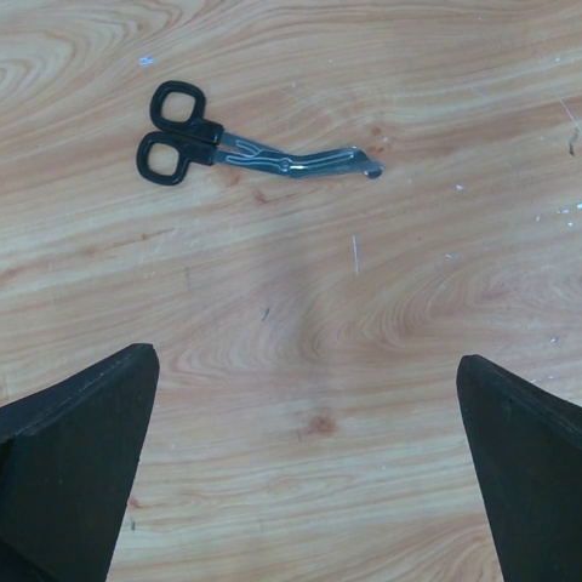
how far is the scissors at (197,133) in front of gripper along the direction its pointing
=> Approximately 0.193 m.
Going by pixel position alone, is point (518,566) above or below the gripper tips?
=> Below.
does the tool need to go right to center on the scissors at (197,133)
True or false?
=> False.
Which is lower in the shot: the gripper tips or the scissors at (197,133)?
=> The gripper tips.
